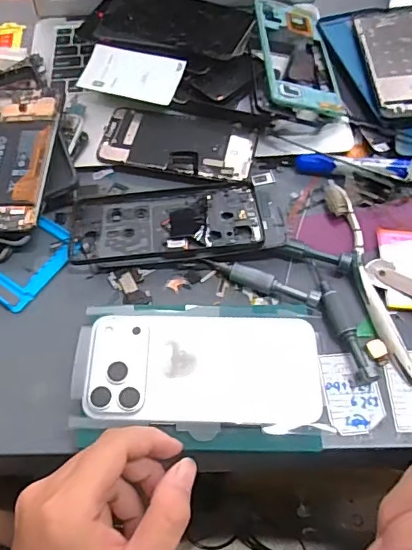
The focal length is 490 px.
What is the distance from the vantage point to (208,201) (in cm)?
43.8

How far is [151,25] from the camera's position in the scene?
1.663 feet

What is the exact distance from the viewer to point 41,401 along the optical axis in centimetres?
36.3

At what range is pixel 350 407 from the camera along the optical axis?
0.358m

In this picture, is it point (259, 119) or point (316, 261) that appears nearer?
point (316, 261)

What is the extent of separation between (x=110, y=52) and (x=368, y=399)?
407 millimetres

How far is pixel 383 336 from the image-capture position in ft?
1.232

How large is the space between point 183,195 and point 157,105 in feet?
0.330

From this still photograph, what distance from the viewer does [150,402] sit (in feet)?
1.082

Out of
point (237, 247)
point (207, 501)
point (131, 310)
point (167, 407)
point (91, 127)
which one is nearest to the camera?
point (167, 407)

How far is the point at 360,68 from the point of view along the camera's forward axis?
50.7 cm

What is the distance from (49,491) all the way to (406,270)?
31.5 centimetres

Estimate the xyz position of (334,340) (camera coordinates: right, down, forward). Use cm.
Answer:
(9.9, 5.0, 38.4)

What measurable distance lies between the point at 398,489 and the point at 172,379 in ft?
0.506

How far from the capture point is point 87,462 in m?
0.275

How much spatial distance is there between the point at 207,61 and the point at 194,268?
219 millimetres

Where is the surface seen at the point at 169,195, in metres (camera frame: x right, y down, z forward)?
(-0.034, -0.073, 0.452)

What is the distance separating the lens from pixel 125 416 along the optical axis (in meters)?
0.328

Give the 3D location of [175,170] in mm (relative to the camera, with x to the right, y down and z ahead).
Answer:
(-28, -95, 451)

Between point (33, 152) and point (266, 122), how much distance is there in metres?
0.219

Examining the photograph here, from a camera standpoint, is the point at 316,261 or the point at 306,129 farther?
the point at 306,129

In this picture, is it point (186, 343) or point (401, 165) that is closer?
point (186, 343)

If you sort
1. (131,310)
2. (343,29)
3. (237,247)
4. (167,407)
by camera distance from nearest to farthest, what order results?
1. (167,407)
2. (131,310)
3. (237,247)
4. (343,29)
